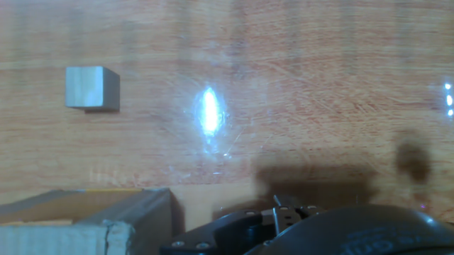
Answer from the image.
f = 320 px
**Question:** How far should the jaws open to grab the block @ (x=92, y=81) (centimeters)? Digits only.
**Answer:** 3.9

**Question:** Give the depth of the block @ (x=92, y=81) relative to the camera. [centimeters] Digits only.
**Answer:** 23.6

